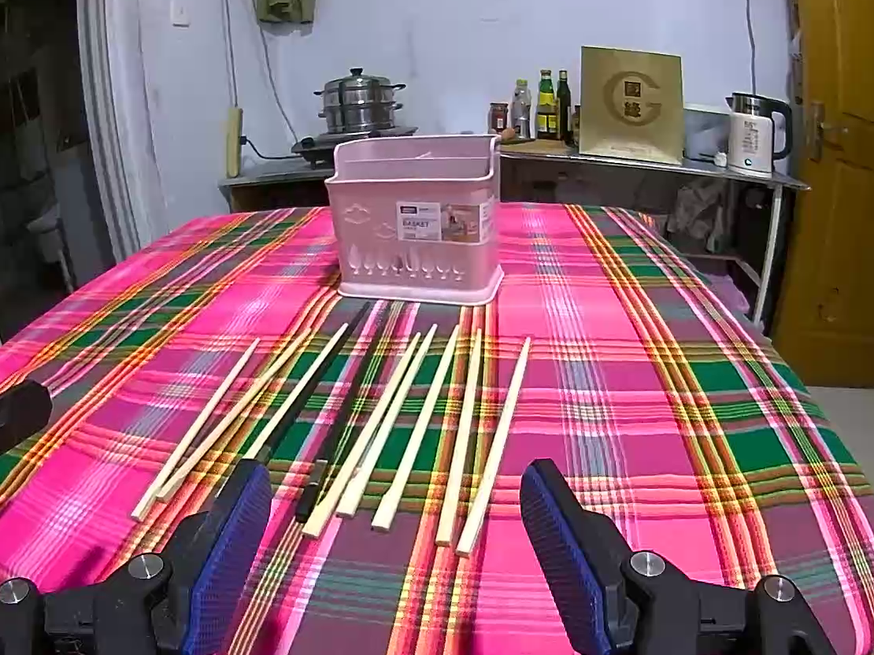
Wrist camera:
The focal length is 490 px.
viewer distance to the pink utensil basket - 38.7 cm
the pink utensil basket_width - 14.1 cm
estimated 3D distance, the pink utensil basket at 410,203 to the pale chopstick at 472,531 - 27.3 cm
